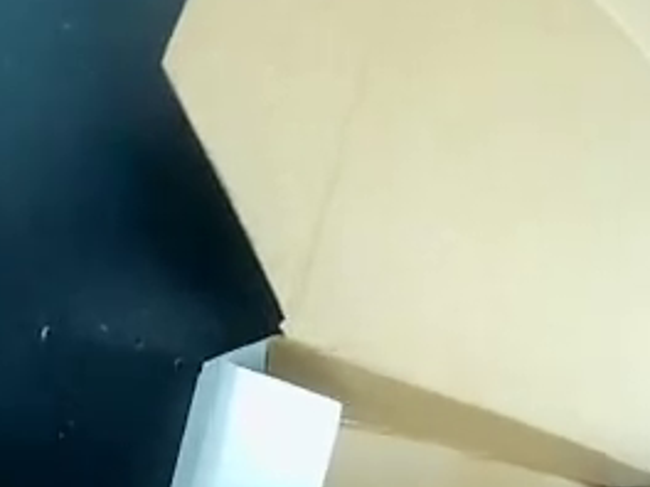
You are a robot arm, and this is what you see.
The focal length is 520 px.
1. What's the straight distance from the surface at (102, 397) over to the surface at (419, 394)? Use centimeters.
7
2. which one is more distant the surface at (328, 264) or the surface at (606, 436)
surface at (606, 436)
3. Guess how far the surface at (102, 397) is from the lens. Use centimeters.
11
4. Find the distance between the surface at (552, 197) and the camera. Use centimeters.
12
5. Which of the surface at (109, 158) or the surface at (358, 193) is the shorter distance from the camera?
surface at (358, 193)
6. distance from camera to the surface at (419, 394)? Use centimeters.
11
